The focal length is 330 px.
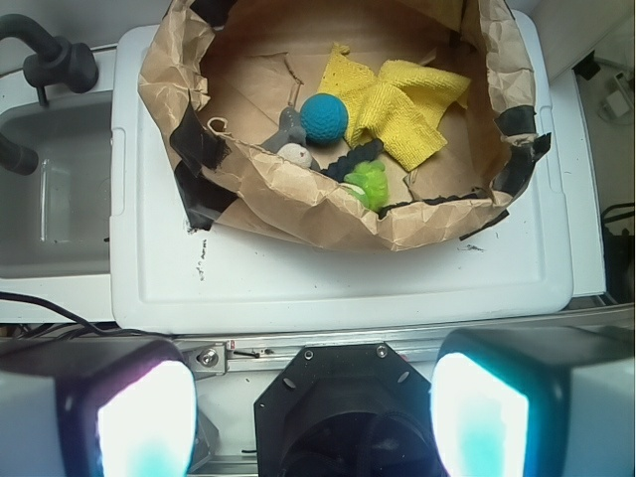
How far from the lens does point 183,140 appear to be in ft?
0.593

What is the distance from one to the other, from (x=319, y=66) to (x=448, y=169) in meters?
0.149

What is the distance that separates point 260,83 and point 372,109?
0.350ft

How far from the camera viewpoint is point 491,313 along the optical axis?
269mm

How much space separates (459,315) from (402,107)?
0.584 feet

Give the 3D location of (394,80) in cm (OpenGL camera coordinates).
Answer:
(7.5, 13.2, -26.1)

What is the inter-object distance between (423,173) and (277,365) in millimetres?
202

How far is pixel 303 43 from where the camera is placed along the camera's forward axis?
295 mm

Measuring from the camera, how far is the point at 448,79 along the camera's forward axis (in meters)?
0.252

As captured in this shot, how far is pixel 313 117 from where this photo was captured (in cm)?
25.7

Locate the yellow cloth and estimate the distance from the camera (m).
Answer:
[397,104], 0.265 m

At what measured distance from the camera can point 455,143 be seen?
10.92 inches

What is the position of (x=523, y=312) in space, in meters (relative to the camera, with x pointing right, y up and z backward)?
(0.188, -0.059, -0.269)

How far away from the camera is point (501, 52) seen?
0.640ft

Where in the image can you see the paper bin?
[299, 204]

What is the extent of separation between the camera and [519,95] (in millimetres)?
190

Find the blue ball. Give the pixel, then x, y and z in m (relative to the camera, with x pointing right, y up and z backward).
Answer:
(325, 116), at (0.018, 0.100, -0.257)
